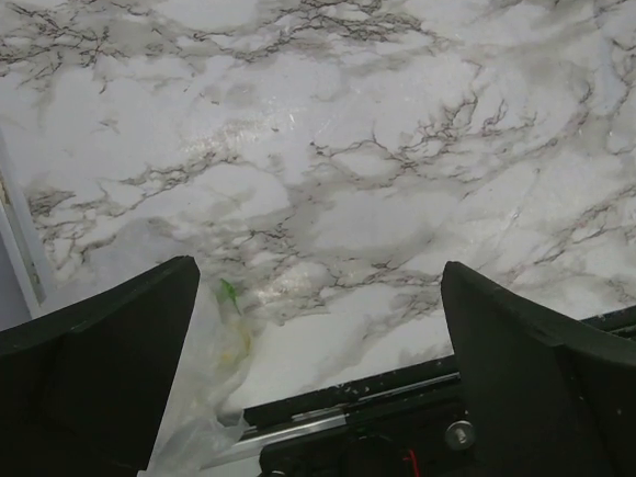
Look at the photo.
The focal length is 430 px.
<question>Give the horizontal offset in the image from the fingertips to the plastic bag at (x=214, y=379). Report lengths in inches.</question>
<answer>left 4.0 inches</answer>
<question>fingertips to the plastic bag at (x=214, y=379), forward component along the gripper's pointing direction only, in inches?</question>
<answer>2.2 inches</answer>
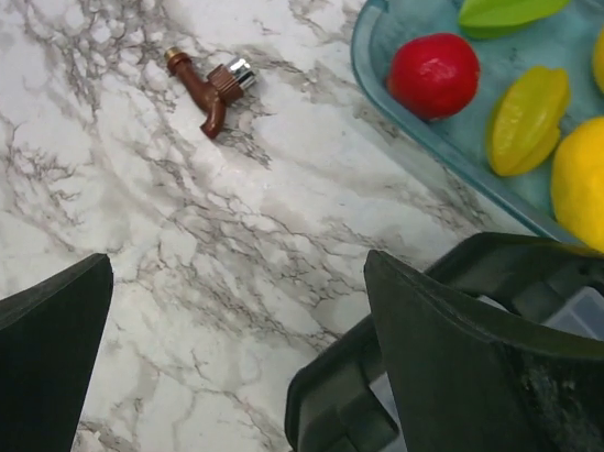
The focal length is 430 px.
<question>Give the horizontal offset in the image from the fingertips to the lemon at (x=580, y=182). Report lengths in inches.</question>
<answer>right 10.5 inches</answer>
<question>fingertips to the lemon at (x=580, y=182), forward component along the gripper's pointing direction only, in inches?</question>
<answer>5.9 inches</answer>
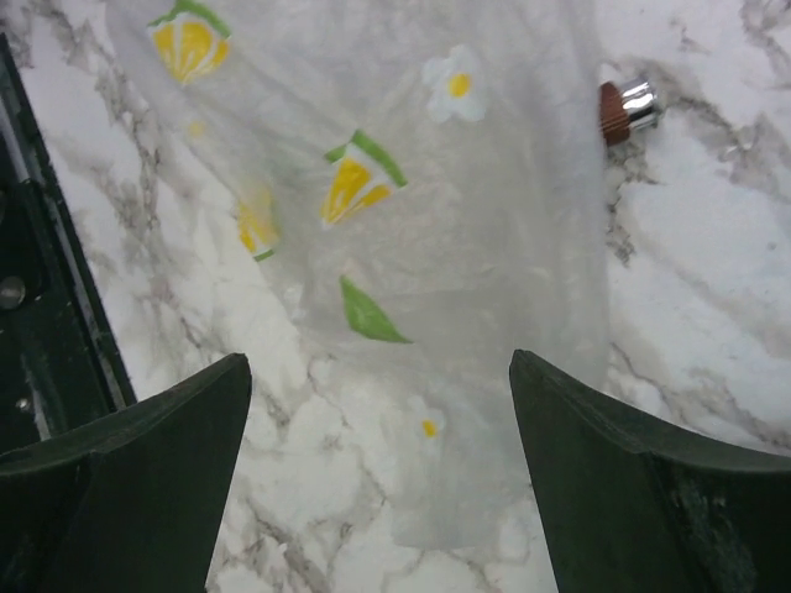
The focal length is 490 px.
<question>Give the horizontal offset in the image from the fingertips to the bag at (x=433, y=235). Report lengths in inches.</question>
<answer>right 1.0 inches</answer>
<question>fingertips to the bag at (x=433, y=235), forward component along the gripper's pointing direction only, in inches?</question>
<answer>4.3 inches</answer>
